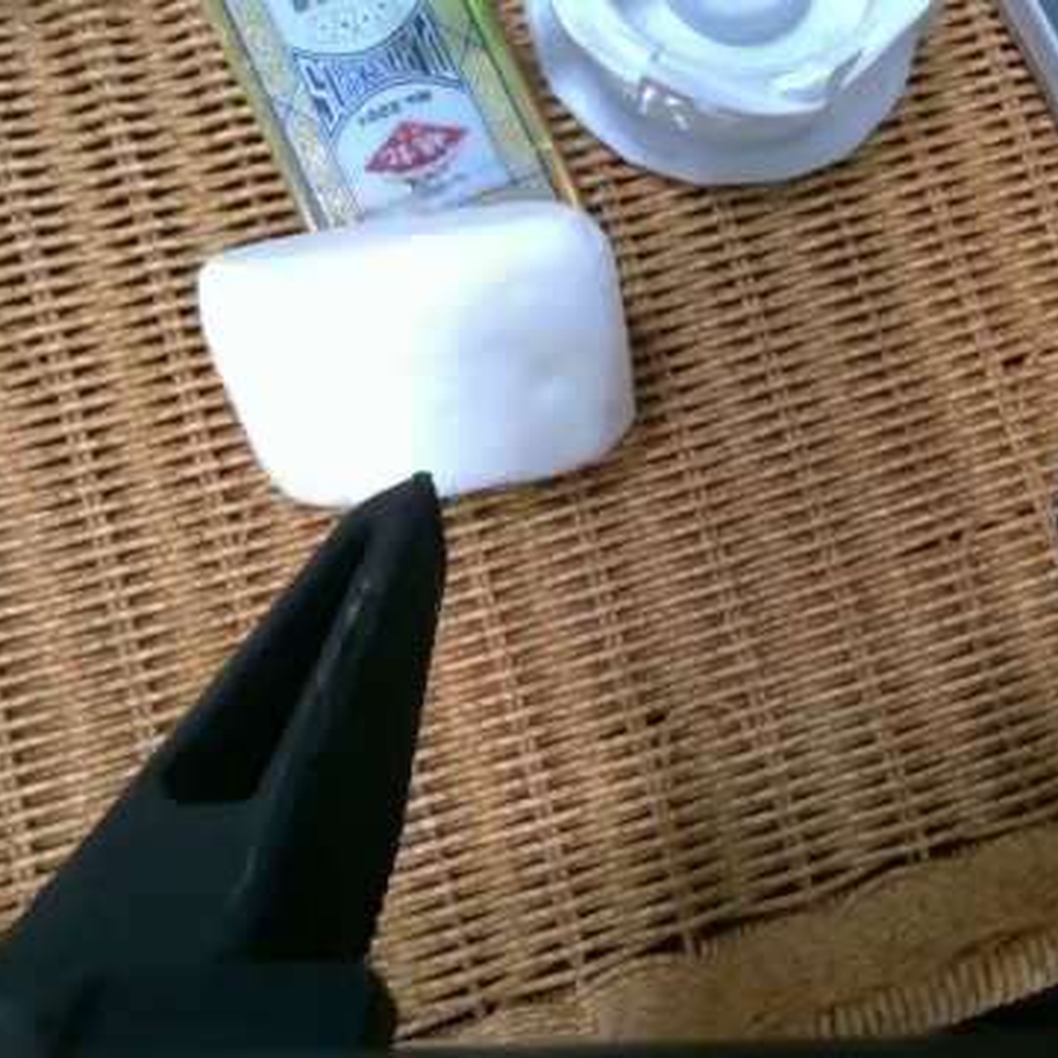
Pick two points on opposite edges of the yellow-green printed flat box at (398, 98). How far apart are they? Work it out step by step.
Actual size ≈ 6.1 cm
Endpoints: (259, 116), (515, 83)
Size in pixels = sqrt((515 - 259)^2 + (116 - 83)^2) = 258 px
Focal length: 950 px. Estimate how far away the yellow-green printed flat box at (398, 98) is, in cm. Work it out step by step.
Depth = focal length * actual size / size in pixels = 950 * 6.1 / 258 = 22.5 cm
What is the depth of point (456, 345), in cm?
18.8
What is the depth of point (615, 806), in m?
0.23
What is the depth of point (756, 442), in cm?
24.7
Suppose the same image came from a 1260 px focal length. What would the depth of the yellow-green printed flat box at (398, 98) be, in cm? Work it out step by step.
Depth = focal length * actual size / size in pixels = 1260 * 6.1 / 258 = 29.8 cm
